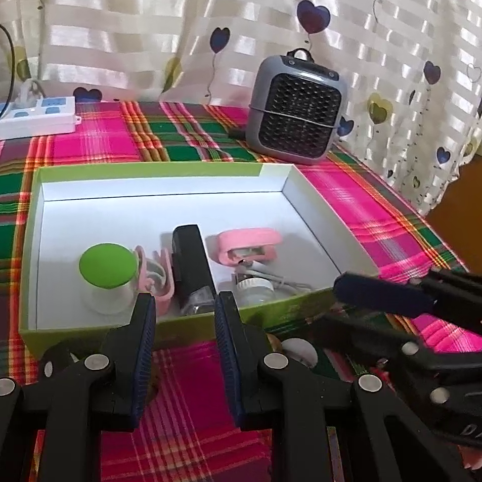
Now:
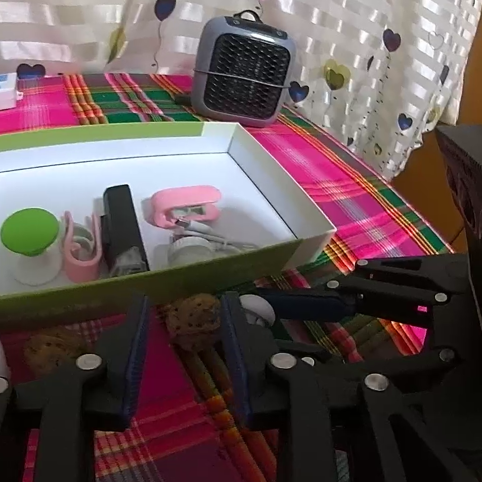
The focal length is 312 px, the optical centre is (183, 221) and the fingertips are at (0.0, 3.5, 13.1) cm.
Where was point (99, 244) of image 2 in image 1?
[172, 281]
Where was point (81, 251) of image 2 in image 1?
[154, 286]
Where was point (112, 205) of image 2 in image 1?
[183, 244]
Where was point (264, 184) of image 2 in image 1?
[316, 225]
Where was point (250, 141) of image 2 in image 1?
[303, 182]
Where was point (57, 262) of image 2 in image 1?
[130, 295]
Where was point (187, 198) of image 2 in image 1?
[249, 239]
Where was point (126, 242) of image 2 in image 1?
[198, 281]
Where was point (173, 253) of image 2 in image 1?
[238, 292]
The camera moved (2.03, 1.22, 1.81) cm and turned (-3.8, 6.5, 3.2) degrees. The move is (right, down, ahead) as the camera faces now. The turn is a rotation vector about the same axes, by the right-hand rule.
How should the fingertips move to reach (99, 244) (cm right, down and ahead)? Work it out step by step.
Match in image 1: (172, 281)
Lens distortion: small
Without the rotation = (172, 281) rotated by (3.8, -6.5, -3.2) degrees = (139, 262)
Disparity in x = 139 - 99 = 40 px
Pixels from centre = 139 - 183 = -44 px
Depth = (focal length * move right - pixels from centre * move ahead) / disparity = (312 * 2.03 - (-44) * 1.81) / 40 = (633.36 - (-79.64)) / 40 = 713 / 40 = 17.8 cm
Right of the camera = (x - centre x) * depth / focal length = (99 - 183) * 17.8 / 312 = -4.8 cm
Down from the camera = (y - centre y) * depth / focal length = (244 - 221) * 17.8 / 312 = 1.3 cm
From the fingertips = (right, down, depth) - fingertips = (-4.8, 1.3, 17.8) - (0.0, 3.5, 13.1) = (-4.8, -2.2, 4.7) cm
Would closing now pinch that exact spot? no
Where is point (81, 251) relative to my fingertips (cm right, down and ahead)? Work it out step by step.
Match in image 1: (154, 286)
Lens distortion: too large to triangulate
Depth by eye ~ 17.3 cm
Right of the camera ~ -5.9 cm
Down from the camera ~ 1.7 cm
From the fingertips = (right, down, depth) - fingertips = (-5.9, 1.7, 17.3) - (0.0, 3.5, 13.1) = (-5.9, -1.8, 4.2) cm
Would closing now pinch that exact spot? no
